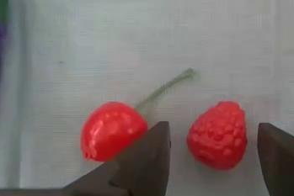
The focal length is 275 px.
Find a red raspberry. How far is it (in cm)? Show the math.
Pixel: (218, 135)
Edge pixels: (216, 104), (216, 169)
Size in pixels = 169 - 104 = 65 px
True size ~ 2.4 cm
Distance from the camera = focal length * true size / size in pixels = 275 * 2.4 / 65 = 10.2 cm
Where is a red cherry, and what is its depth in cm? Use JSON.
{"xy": [112, 128], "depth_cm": 9.9}
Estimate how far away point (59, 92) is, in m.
0.119
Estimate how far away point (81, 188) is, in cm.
5.9
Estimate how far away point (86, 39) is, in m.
0.122
